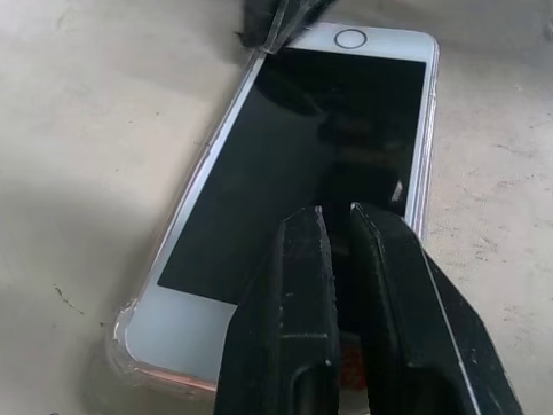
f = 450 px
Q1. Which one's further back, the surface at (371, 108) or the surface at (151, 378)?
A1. The surface at (371, 108) is the farther one.

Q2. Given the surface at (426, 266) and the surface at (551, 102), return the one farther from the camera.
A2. Probably the surface at (551, 102).

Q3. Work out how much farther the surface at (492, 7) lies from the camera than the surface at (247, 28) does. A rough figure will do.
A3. Roughly 35 mm.

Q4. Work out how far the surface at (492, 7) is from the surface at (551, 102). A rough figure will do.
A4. Roughly 54 mm in a straight line.

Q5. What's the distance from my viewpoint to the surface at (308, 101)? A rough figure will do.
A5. I'd estimate 140 mm.

